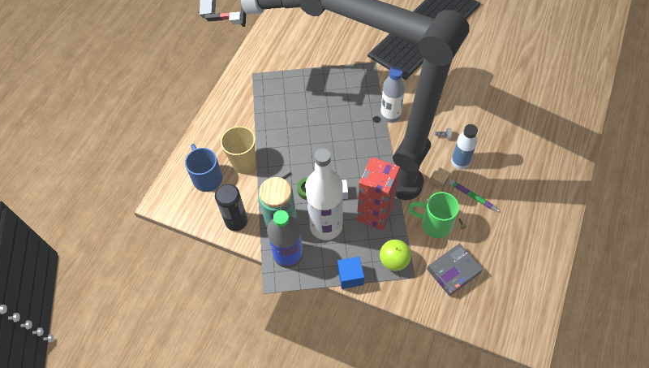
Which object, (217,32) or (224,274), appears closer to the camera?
(224,274)

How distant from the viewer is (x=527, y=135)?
57.52 inches

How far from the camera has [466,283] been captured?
1.260 metres

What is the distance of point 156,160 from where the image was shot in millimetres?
2404

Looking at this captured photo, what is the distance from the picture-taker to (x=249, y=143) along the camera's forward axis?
1403mm

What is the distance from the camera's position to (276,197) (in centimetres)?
121.6

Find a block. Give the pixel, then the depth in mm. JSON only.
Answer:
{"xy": [439, 178], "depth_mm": 1365}

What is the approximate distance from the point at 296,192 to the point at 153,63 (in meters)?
1.559

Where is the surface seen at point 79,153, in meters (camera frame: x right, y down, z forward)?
(-1.017, -0.128, 2.431)

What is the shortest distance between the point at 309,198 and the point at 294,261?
167 millimetres

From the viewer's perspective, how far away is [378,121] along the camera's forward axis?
4.881ft

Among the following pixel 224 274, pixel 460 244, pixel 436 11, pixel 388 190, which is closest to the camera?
pixel 388 190

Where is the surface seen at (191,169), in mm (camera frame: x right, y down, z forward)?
(-318, -35, 1394)

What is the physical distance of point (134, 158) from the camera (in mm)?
2411

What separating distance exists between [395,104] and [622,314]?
1.254 m

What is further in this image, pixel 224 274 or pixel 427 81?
pixel 224 274

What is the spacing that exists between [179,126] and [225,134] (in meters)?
1.194

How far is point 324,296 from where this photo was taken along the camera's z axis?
209.8cm

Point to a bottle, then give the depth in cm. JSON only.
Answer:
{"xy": [393, 96], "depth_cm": 139.5}

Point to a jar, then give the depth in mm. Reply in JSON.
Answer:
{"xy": [276, 198], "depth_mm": 1215}
